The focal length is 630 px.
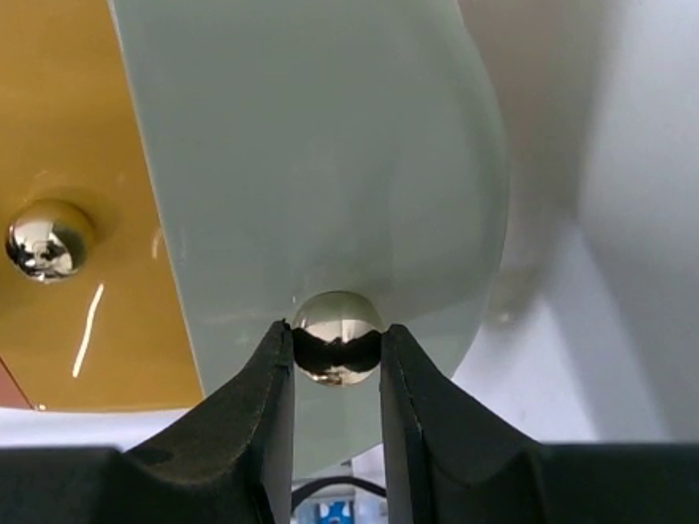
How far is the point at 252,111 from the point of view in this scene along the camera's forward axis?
0.112 meters

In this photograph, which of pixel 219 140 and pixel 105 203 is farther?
pixel 105 203

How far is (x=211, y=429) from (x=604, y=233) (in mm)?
102

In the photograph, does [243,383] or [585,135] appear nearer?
[243,383]

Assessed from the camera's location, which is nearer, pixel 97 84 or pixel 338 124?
pixel 338 124

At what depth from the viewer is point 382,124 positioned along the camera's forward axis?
119mm

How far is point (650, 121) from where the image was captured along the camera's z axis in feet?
0.404

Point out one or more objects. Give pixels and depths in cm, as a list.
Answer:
- greenish drawer (311, 95): 11.2 cm

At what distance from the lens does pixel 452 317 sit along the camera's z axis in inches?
6.33

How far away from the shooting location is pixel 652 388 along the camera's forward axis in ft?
0.422

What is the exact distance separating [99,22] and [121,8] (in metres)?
0.048

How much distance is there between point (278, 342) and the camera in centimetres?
12.7

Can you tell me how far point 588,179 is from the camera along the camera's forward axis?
151 mm

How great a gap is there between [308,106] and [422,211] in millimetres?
36

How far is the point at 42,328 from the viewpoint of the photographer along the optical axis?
0.213m

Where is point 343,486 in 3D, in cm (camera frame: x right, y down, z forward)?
(-0.8, 28.2, 79.0)

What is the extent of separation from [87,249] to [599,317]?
0.137 metres

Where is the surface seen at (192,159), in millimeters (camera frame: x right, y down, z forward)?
(-30, -20, 117)
